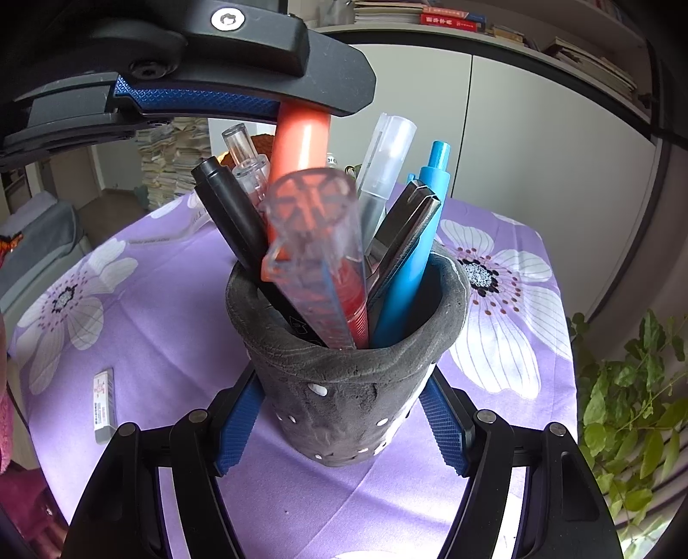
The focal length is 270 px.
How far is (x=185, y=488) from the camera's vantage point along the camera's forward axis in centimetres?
4.3

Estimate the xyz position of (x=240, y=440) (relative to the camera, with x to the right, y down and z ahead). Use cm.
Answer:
(-3.5, 5.1, 7.7)

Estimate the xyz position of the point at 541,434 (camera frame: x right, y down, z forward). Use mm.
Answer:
(67, 47, 60)

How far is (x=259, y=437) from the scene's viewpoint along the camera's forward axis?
0.409ft

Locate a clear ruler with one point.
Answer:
(314, 254)

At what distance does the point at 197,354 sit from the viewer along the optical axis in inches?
6.36

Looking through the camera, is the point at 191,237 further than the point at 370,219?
Yes

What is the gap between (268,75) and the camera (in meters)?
0.04

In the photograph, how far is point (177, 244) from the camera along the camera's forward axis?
0.881 ft

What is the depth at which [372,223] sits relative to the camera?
0.08 metres

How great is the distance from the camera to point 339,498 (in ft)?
0.34

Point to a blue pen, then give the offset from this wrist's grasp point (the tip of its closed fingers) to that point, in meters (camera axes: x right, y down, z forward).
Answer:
[412, 262], offset (0.020, -0.046, -0.051)

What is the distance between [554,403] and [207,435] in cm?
20.9

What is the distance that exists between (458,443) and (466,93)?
634 mm

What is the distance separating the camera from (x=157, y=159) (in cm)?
103.0

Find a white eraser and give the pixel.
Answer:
[102, 403]

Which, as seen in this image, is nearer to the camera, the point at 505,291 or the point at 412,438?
the point at 412,438

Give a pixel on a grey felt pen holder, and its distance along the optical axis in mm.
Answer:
[344,387], 54 mm

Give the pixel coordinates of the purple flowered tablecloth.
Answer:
(150,310)

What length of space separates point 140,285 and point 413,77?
64.0 centimetres

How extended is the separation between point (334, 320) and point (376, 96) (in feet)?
2.13

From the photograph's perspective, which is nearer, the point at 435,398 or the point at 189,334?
the point at 435,398
